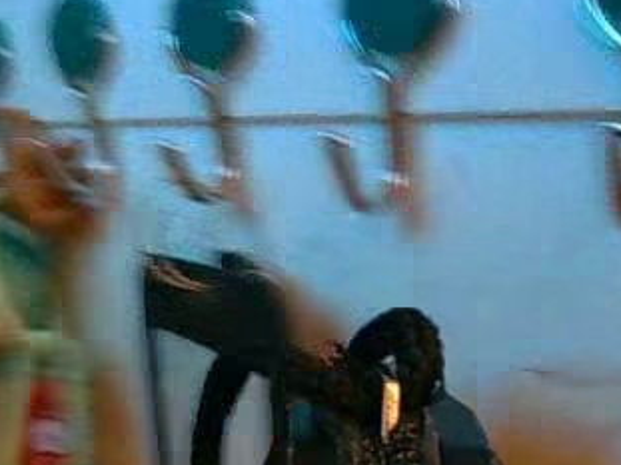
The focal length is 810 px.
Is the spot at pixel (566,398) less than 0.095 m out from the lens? No
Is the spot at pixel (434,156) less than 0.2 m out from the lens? Yes
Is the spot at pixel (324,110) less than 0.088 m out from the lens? No
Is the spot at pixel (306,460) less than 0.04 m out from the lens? No
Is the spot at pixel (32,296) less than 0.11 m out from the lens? No
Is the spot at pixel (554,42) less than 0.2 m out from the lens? Yes
